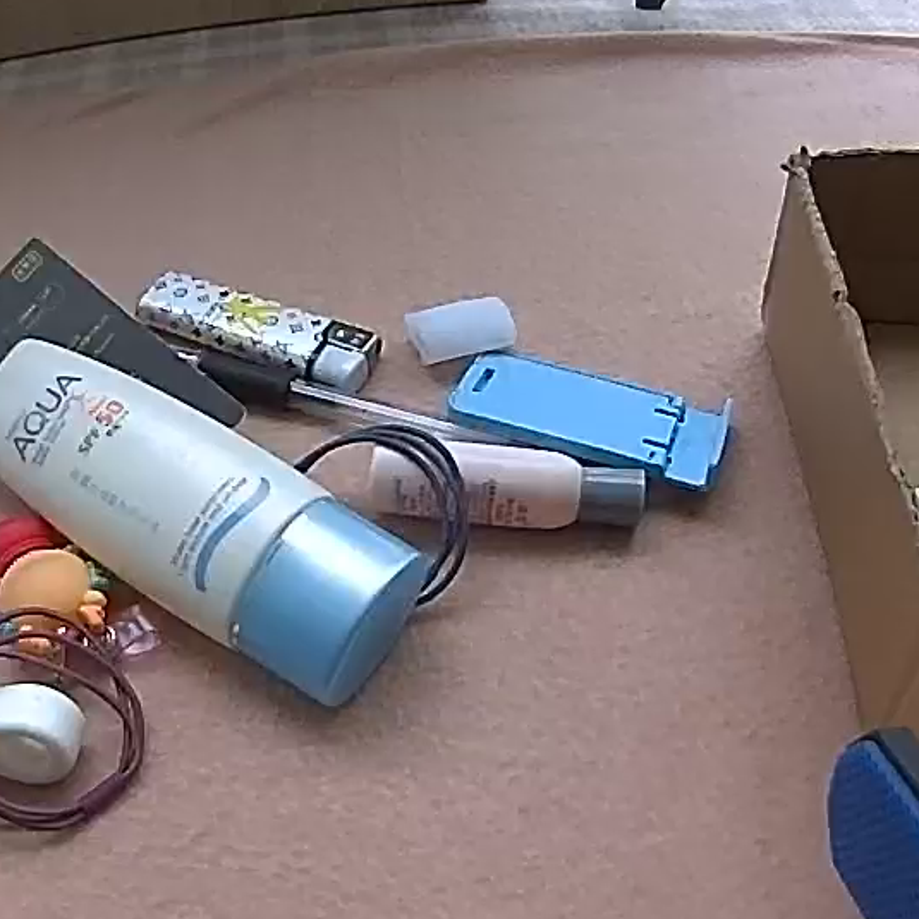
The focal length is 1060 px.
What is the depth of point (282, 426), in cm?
31.2
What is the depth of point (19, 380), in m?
0.291
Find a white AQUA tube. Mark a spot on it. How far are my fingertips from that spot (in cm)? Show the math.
Where the fingertips would meet: at (390, 718), depth: about 12.9 cm
White AQUA tube: at (152, 485), depth: about 26.0 cm
Forward = object depth - fingertip depth = 26.0 - 12.9 = 13.1 cm
Right of the fingertips: about -5.8 cm
Down from the fingertips: about -2.2 cm
Distance = sqrt(forward^2 + right^2 + down^2) = sqrt(13.1^2 + (-5.8)^2 + (-2.2)^2) = 14.5 cm
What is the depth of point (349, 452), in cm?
30.3
